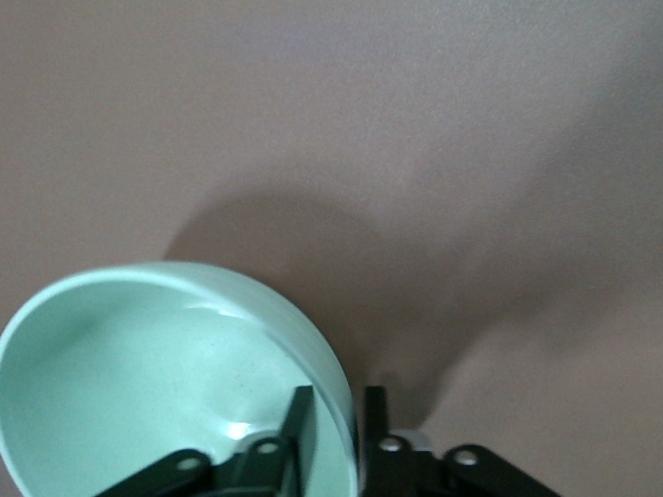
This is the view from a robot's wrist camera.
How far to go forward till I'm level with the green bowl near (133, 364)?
I'd say 1.5 cm.
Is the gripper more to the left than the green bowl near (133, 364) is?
no
